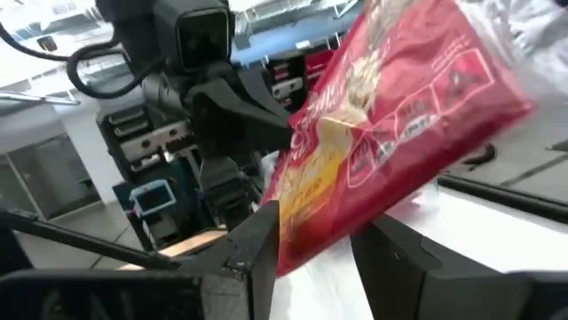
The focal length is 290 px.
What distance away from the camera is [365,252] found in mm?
88

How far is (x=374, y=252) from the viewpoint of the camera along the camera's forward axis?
0.268 ft

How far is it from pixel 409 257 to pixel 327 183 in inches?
1.50

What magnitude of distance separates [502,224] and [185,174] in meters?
2.321

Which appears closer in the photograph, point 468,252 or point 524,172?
point 468,252

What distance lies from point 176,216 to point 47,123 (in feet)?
10.426

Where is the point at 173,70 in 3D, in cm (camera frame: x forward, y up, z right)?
(21.6, 6.8, -8.5)

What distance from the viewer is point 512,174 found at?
79.83 inches

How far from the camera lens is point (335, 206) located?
8.9 centimetres

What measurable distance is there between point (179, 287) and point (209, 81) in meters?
0.181

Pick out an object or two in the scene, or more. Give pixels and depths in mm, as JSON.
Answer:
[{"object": "red popcorn bag", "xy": [390, 133], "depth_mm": 77}]

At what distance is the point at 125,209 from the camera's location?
228.0 centimetres

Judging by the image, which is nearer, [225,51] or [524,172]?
[225,51]

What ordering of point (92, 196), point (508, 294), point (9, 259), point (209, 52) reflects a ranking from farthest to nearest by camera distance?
point (92, 196) > point (9, 259) > point (209, 52) > point (508, 294)

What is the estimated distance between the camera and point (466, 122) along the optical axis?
0.059 metres

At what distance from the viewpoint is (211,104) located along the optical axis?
7.50 inches

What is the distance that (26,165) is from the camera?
161.43 inches

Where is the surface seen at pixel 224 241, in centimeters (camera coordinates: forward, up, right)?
(7.2, -2.0, -1.5)
